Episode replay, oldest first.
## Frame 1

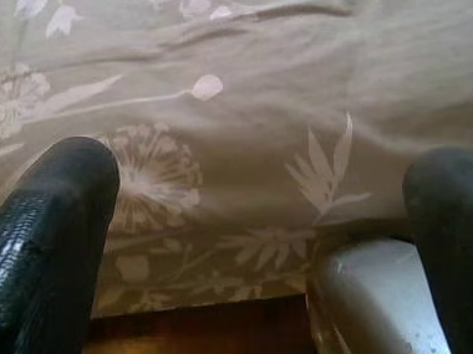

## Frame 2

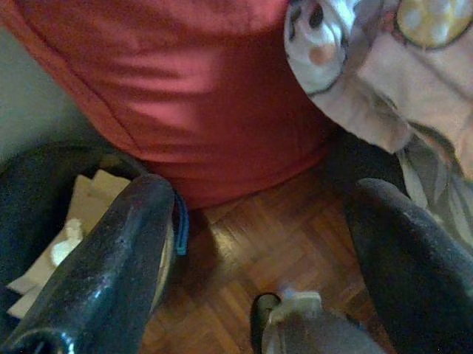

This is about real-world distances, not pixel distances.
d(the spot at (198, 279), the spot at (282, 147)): 0.321 metres.
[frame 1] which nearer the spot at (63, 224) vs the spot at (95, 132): The spot at (63, 224).
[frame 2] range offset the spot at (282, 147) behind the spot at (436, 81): 0.232 metres.
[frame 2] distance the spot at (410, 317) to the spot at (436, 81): 0.247 metres.
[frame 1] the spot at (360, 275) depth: 0.281 metres.
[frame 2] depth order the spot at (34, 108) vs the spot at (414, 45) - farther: The spot at (34, 108).
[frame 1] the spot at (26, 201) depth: 0.070 metres.
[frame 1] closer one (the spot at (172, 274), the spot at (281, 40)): The spot at (281, 40).
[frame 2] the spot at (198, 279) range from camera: 0.598 metres.
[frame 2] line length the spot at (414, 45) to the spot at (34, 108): 0.424 metres.
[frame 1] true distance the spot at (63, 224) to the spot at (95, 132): 0.263 metres.
